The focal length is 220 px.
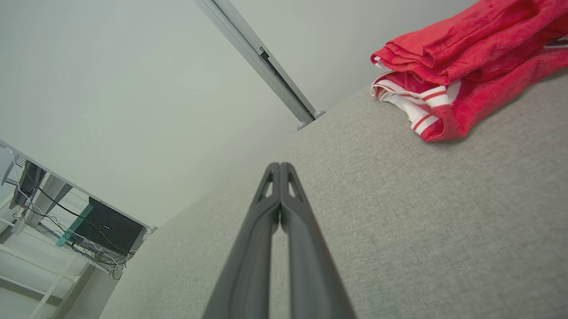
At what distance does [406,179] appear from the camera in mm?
199

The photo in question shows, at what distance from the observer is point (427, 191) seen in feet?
0.587

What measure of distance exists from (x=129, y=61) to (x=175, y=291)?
63.4 cm

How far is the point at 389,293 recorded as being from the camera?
151 mm

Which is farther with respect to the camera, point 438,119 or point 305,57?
point 305,57

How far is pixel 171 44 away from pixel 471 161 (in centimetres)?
69.7

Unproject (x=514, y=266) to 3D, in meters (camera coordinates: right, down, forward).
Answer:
(0.137, 0.065, 0.119)

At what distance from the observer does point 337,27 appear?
55.5 cm

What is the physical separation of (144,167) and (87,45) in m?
0.455

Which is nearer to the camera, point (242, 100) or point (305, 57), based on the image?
point (305, 57)

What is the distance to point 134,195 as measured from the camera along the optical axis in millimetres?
978

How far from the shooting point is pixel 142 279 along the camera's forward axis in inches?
17.85

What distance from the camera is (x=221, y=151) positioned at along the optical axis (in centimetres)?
80.9

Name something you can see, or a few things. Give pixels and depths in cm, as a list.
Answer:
- dark box (109, 226): 174.1 cm

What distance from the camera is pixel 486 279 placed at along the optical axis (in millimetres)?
124

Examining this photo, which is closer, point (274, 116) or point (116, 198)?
point (274, 116)

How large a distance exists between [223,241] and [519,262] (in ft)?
1.049

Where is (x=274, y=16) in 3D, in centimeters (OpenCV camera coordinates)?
(-2.1, -35.5, 54.5)
